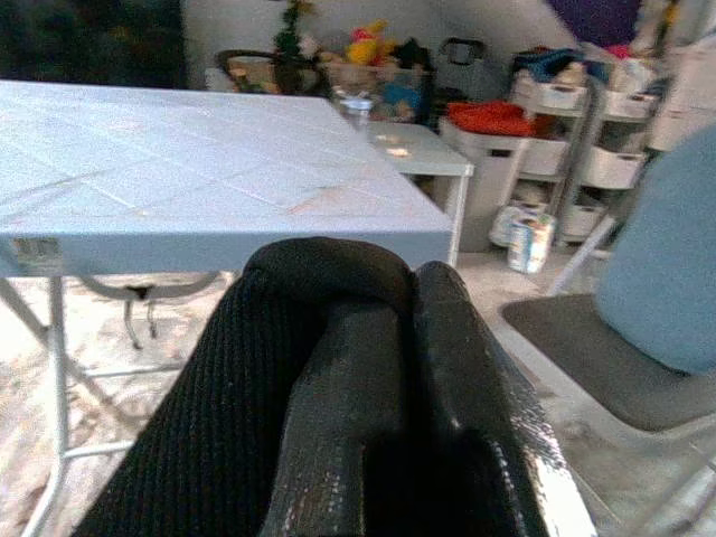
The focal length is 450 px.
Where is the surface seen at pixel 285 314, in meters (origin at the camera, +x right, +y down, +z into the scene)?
(-0.013, 0.009, 0.079)

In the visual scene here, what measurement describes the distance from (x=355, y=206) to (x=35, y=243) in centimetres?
28.0

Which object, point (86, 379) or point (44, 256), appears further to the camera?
point (86, 379)

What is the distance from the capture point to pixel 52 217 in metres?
0.383

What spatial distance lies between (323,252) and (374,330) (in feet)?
0.060

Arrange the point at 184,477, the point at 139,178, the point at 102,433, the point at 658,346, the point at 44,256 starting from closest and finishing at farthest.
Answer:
the point at 184,477 < the point at 44,256 < the point at 139,178 < the point at 658,346 < the point at 102,433

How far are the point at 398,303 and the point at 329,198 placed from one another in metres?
0.414

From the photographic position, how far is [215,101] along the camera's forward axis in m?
0.938

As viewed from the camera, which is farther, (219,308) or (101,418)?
(101,418)

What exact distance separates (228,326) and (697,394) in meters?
0.934

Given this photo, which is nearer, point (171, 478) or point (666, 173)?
point (171, 478)

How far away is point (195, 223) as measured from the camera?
15.85 inches

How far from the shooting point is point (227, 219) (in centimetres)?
41.6

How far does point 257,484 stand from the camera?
0.066 metres

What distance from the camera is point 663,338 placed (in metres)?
0.813

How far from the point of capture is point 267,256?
8.5 centimetres

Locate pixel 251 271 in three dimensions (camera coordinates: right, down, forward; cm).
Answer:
(-2.0, 0.1, 8.5)

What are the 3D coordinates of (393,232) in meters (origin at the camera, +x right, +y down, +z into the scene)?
(0.032, -0.030, 0.432)

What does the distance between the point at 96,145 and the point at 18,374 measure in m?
0.957

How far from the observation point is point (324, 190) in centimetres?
50.6

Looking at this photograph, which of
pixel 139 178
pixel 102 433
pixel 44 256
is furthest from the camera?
pixel 102 433

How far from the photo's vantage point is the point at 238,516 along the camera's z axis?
64 millimetres

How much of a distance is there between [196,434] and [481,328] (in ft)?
0.156
